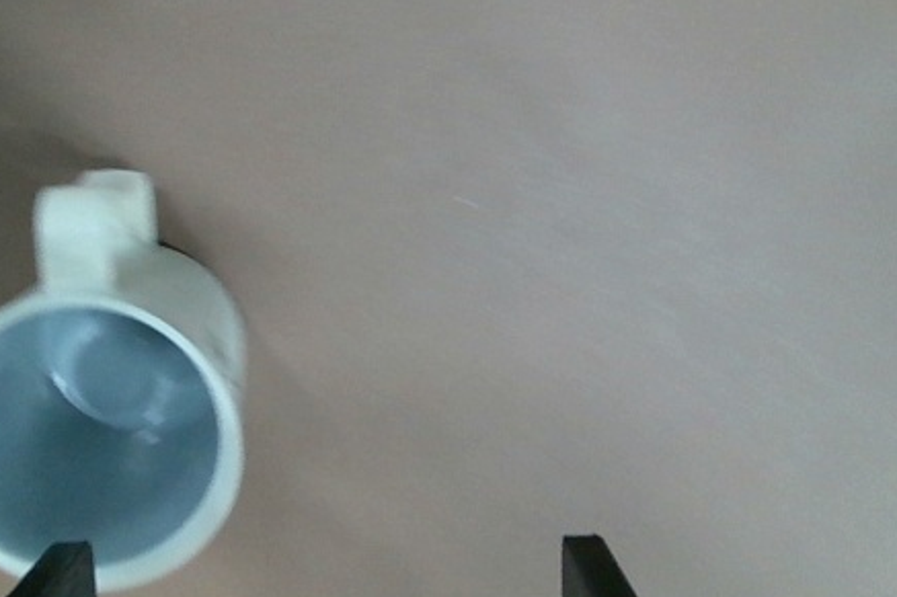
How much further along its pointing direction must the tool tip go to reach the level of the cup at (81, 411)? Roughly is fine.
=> 0.13 metres
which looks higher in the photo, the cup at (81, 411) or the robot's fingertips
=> The cup at (81, 411)
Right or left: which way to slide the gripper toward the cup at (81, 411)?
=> Left
